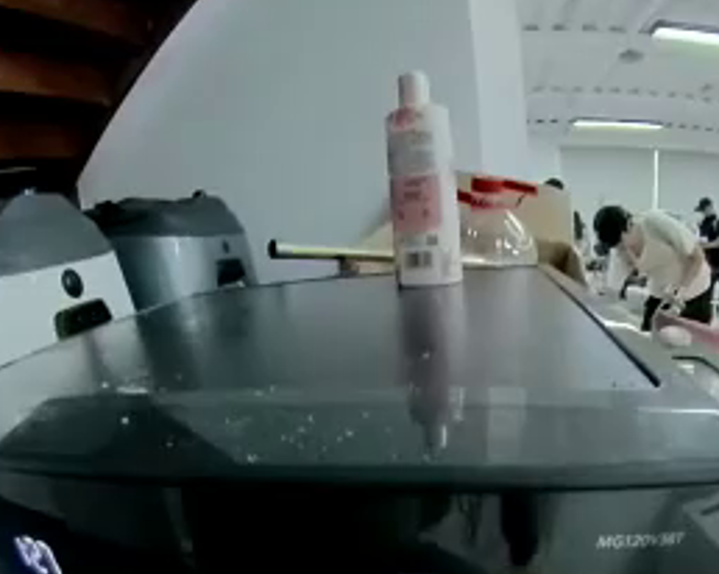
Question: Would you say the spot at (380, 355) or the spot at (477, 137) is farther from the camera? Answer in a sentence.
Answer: Of the pair the spot at (380, 355) and the spot at (477, 137), the one farther out is the spot at (477, 137).

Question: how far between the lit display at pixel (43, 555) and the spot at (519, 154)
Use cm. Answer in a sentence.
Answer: Between the lit display at pixel (43, 555) and the spot at (519, 154), the distance is 225.6 cm.

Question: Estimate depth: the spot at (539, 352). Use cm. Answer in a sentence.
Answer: The camera is separated from the spot at (539, 352) by 15.4 cm.

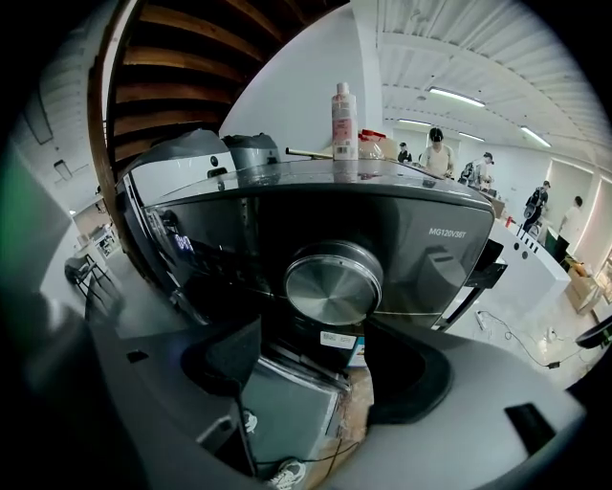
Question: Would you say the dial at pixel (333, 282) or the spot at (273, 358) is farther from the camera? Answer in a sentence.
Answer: Of the pair the dial at pixel (333, 282) and the spot at (273, 358), the one farther out is the spot at (273, 358).

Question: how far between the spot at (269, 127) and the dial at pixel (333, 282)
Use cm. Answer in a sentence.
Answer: Between the spot at (269, 127) and the dial at pixel (333, 282), the distance is 175.6 cm.

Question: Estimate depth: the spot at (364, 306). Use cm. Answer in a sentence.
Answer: The camera is separated from the spot at (364, 306) by 8.8 cm.

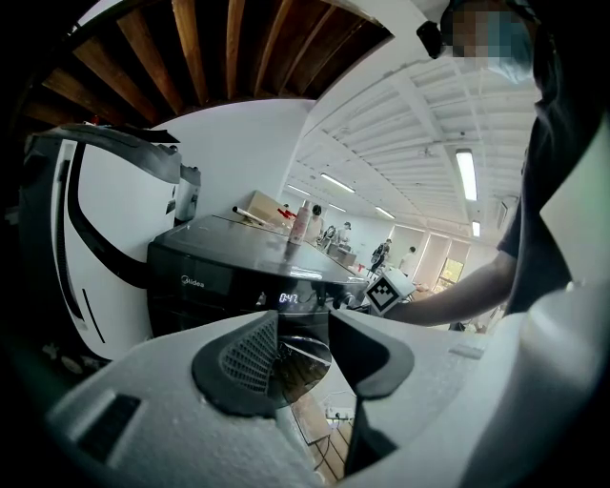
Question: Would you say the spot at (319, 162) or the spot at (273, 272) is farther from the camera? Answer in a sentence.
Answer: Of the pair the spot at (319, 162) and the spot at (273, 272), the one farther out is the spot at (319, 162).

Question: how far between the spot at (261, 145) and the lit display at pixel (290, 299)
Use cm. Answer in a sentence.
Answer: Between the spot at (261, 145) and the lit display at pixel (290, 299), the distance is 171.3 cm.

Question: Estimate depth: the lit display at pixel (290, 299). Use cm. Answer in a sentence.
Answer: The camera is separated from the lit display at pixel (290, 299) by 31.7 cm.

